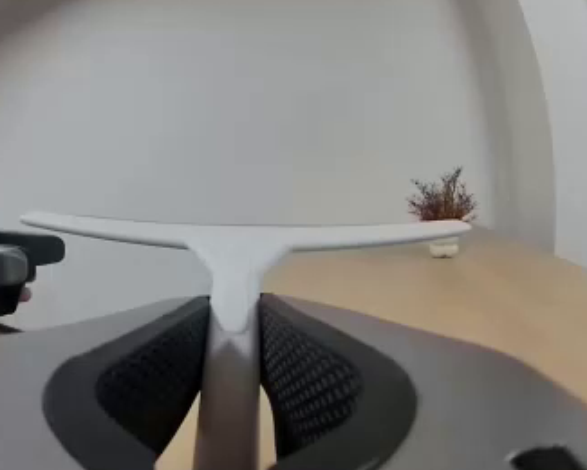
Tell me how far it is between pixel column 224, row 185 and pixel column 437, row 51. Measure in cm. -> 110.2 centimeters
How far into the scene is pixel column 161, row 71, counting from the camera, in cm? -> 96.5 centimeters
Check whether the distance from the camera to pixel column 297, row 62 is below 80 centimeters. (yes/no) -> no
